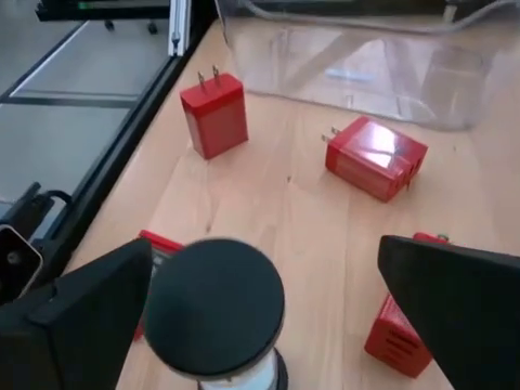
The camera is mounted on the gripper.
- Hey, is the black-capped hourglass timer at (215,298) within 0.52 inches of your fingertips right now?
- no
